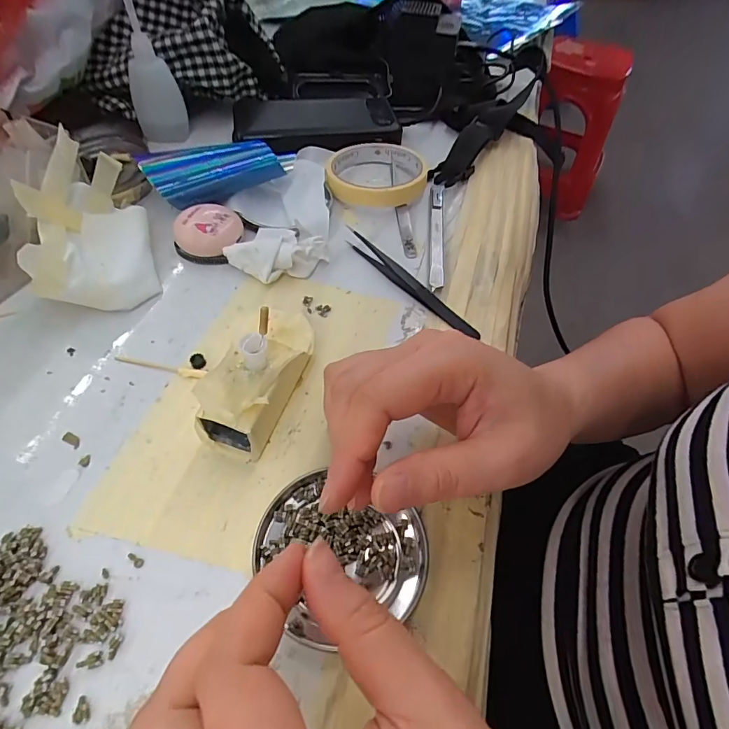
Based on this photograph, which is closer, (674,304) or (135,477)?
(135,477)

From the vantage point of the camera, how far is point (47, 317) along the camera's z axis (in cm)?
28.4

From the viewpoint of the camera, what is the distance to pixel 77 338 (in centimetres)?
27.7

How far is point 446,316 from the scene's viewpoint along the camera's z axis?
0.31 metres

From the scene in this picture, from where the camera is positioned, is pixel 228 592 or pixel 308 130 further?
pixel 308 130

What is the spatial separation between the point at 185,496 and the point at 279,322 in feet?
0.34

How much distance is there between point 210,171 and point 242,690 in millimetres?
331

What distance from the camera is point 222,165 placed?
0.33 meters

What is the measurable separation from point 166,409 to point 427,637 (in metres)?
0.18

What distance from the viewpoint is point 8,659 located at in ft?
0.59

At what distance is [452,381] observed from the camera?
6.72 inches

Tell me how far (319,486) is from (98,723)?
124 mm

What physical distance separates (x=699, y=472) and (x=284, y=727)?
21.7 centimetres

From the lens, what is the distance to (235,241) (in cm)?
32.5

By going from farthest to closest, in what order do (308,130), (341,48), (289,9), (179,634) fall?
(289,9)
(341,48)
(308,130)
(179,634)

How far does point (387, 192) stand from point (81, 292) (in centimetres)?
23.4

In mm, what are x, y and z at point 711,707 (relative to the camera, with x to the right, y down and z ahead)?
(136, 134, 172)

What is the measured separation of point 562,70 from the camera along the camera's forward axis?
141.7cm

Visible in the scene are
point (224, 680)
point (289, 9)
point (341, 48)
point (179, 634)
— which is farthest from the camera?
point (289, 9)

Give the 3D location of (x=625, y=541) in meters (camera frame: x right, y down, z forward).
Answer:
(0.166, 0.113, 0.280)

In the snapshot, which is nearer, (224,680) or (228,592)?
(224,680)

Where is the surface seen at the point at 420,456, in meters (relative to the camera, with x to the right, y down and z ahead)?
(0.021, 0.034, 0.164)

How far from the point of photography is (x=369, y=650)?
4.98 inches
